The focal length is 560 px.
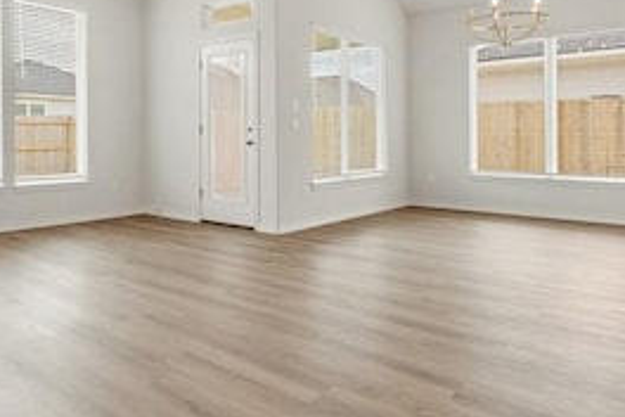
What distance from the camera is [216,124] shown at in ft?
21.2

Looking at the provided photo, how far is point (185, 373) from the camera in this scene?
2529 mm

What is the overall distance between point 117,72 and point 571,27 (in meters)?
5.69

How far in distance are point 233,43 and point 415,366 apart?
443 centimetres

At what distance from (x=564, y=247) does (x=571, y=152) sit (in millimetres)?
2259

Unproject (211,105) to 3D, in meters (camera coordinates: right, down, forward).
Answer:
(-1.26, -1.27, 6.44)

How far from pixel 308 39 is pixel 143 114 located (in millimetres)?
2448

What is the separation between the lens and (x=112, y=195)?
6.76 metres

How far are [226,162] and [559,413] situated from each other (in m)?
4.68

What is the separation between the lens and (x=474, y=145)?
8023mm

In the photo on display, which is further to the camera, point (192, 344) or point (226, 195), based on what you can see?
point (226, 195)

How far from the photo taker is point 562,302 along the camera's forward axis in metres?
3.91

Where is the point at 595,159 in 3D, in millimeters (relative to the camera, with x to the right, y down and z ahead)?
(3306, -683, 7361)

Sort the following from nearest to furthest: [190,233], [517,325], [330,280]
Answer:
[517,325] → [330,280] → [190,233]

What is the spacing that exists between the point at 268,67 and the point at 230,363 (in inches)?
153

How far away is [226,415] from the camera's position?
2.20m

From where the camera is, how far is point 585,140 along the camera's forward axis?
7.39 m

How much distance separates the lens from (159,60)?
6769 mm

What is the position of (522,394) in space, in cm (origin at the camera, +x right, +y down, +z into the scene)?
(80, 71, 255)

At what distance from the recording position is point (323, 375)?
2.61 metres

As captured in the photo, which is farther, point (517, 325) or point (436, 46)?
point (436, 46)

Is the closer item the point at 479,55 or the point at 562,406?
the point at 562,406

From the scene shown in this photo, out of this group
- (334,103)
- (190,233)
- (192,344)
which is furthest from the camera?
(334,103)
